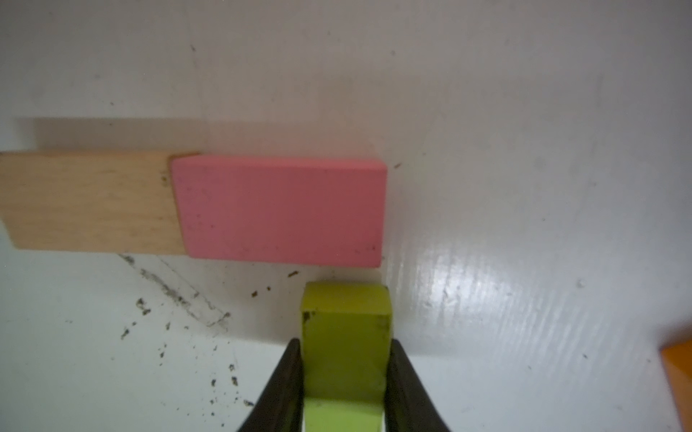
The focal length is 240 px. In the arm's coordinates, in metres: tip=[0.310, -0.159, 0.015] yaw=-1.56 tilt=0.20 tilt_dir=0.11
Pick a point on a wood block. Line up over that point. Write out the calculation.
Wood block: pixel (86, 202)
Spot straight below the gripper: (345, 351)
Gap right in the picture ≈ -0.077 m
Gap up in the picture ≈ 0.059 m
Picture right, in the arm's axes = (cos(yaw), sin(yaw)) = (cos(-1.56), sin(-1.56)) = (0.011, -1.000)
Picture up, in the arm's axes = (-sin(yaw), cos(yaw)) = (1.000, 0.011)
Move = gap right × picture right + gap up × picture up = -0.077 × (0.011, -1.000) + 0.059 × (1.000, 0.011) = (0.058, 0.078) m
Target = tip + move = (0.310, -0.159) + (0.058, 0.078) = (0.368, -0.081) m
Distance to move = √(0.058² + 0.078²) = 0.097 m
Already lined up (within 0.02 m)? 0.097 ≥ 0.02, so no
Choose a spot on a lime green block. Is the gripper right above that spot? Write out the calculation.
Lime green block: pixel (346, 318)
Spot straight below the gripper: (345, 351)
Gap right in the picture ≈ 0.001 m
Gap up in the picture ≈ 0.025 m
Picture right, in the arm's axes = (cos(yaw), sin(yaw)) = (cos(-1.56), sin(-1.56)) = (0.011, -1.000)
Picture up, in the arm's axes = (-sin(yaw), cos(yaw)) = (1.000, 0.011)
Move = gap right × picture right + gap up × picture up = 0.001 × (0.011, -1.000) + 0.025 × (1.000, 0.011) = (0.025, -0.001) m
Target = tip + move = (0.310, -0.159) + (0.025, -0.001) = (0.335, -0.160) m
Distance to move = √(0.025² + (-0.001)²) = 0.025 m
Lined up (within 0.02 m)? 0.025 ≥ 0.02, so no
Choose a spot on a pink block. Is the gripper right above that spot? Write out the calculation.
Pink block: pixel (281, 212)
Spot straight below the gripper: (345, 351)
Gap right in the picture ≈ -0.017 m
Gap up in the picture ≈ 0.057 m
Picture right, in the arm's axes = (cos(yaw), sin(yaw)) = (cos(-1.56), sin(-1.56)) = (0.011, -1.000)
Picture up, in the arm's axes = (-sin(yaw), cos(yaw)) = (1.000, 0.011)
Move = gap right × picture right + gap up × picture up = -0.017 × (0.011, -1.000) + 0.057 × (1.000, 0.011) = (0.057, 0.018) m
Target = tip + move = (0.310, -0.159) + (0.057, 0.018) = (0.367, -0.141) m
Distance to move = √(0.057² + 0.018²) = 0.060 m
Lined up (within 0.02 m)? 0.060 ≥ 0.02, so no
